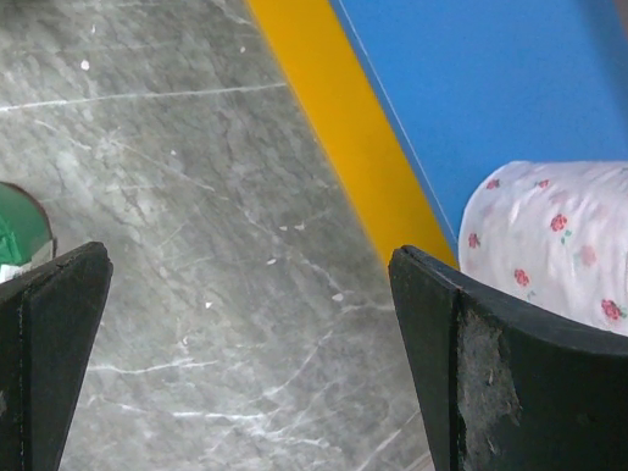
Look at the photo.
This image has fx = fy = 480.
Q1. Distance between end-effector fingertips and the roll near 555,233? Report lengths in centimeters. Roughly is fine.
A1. 18

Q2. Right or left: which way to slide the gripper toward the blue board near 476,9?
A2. right

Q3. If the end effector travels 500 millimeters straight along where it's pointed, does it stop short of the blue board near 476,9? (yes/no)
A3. No.

